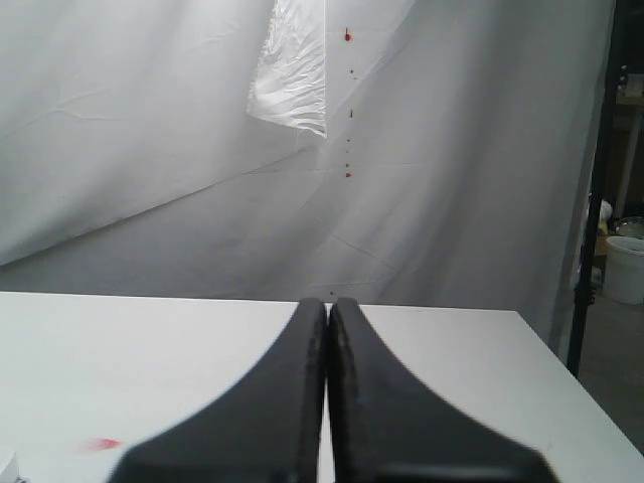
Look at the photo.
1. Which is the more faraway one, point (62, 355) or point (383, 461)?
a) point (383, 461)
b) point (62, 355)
b
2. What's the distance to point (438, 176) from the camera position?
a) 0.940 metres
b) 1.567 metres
a
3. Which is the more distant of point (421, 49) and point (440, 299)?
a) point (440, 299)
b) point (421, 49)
a
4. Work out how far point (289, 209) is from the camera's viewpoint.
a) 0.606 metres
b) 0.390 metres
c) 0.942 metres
c
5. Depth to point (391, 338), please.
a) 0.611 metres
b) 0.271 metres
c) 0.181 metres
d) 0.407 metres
a
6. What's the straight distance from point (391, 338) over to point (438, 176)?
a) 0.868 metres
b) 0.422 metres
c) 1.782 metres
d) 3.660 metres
b
